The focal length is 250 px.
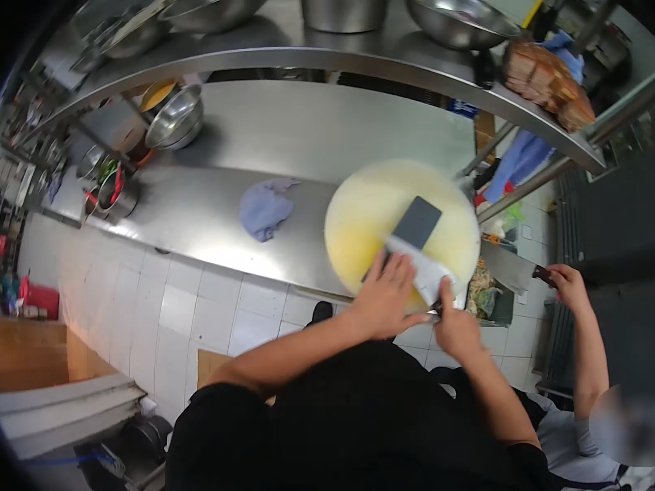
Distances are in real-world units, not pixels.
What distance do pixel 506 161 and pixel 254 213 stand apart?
64.8cm

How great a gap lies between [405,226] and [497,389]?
0.368m

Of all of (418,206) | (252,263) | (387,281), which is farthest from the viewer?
(252,263)

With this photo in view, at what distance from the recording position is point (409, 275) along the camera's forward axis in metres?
0.456

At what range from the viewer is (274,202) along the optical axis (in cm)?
63.1

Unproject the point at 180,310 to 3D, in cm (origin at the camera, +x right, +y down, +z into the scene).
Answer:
(-94.5, 39.2, 136.7)

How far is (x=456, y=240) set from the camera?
497mm

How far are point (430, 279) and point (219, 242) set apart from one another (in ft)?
1.757

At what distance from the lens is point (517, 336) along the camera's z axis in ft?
3.952

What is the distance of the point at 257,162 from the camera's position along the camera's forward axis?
74.2 centimetres

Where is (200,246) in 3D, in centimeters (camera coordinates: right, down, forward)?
(-36.2, 0.0, 65.2)

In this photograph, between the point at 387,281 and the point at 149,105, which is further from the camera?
the point at 149,105

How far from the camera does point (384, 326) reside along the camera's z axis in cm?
38.5

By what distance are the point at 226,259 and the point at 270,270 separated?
130 millimetres

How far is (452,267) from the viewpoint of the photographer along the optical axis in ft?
1.605

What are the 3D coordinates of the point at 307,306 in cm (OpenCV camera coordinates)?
(-11.6, 34.5, 141.3)

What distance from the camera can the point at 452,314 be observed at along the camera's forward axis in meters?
0.412

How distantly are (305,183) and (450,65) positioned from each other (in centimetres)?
48.9

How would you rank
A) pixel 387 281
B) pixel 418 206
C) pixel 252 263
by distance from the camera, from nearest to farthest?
pixel 387 281, pixel 418 206, pixel 252 263

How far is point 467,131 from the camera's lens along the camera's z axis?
0.696m

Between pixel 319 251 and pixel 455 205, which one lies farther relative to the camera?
pixel 319 251

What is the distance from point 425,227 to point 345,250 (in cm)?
17.7
